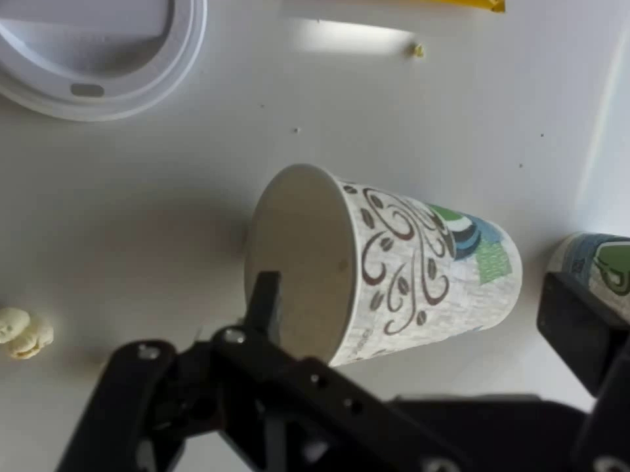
Please verify whether the lens is less than 50 cm from the spot at column 46, row 385. (yes/no) -> yes
I'd like the distance from the camera to the spot at column 550, row 42. -> The photo places the spot at column 550, row 42 at a depth of 27.7 cm.
Camera-to-spot at column 512, row 71 range? -> From the lens, the spot at column 512, row 71 is about 27.2 cm away.
closest to cam between the spot at column 602, row 149 and the spot at column 0, row 263? -> For the spot at column 602, row 149 versus the spot at column 0, row 263, closer to the camera is the spot at column 0, row 263.
